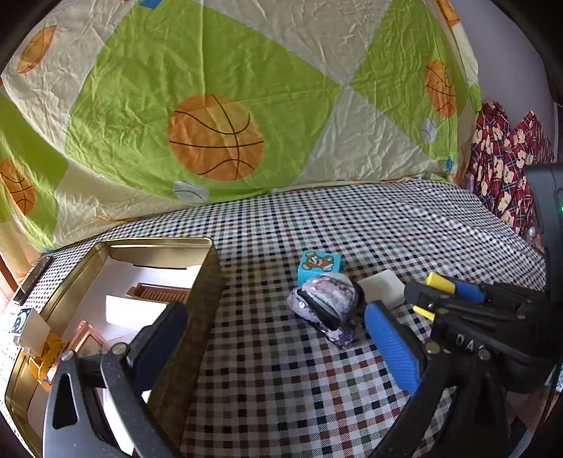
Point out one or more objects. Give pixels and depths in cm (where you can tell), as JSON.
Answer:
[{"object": "flat black bar", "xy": [31, 278]}, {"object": "gold tin", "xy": [207, 282], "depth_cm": 18.4}]

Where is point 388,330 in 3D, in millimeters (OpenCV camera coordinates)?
(51, 40, 80)

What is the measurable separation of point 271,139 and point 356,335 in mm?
315

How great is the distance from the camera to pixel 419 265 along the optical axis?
0.221 m

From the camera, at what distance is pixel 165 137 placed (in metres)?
0.288

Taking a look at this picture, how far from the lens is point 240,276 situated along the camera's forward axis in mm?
241

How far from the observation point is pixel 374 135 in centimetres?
36.6

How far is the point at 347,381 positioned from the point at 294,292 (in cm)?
8.5

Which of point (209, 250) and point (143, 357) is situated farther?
point (209, 250)

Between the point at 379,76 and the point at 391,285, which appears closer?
the point at 391,285

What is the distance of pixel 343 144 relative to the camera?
0.367 meters

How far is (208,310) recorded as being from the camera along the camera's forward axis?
0.182 metres

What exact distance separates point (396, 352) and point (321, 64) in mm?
405

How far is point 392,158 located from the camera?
1.308 ft

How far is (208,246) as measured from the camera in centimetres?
21.3

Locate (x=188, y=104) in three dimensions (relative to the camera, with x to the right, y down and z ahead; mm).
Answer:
(-136, -213, 268)

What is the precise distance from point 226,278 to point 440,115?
59.9cm

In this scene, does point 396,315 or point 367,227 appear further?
point 367,227
